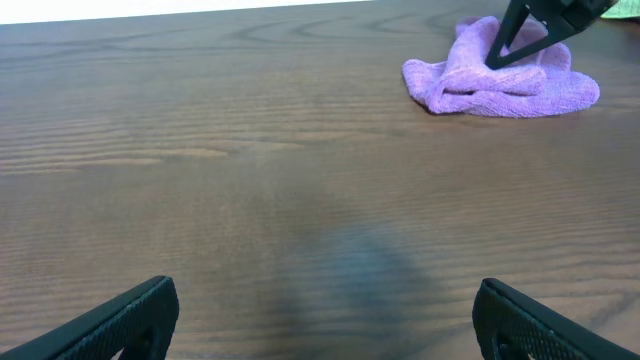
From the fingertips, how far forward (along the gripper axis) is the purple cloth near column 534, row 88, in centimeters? ~27.4 cm
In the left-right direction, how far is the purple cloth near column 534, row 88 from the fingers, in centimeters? 22.1 cm to the right
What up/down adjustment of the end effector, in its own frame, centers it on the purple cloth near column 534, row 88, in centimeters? 1.1 cm up
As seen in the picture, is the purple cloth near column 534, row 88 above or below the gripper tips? above
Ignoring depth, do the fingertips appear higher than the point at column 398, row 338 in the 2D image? yes
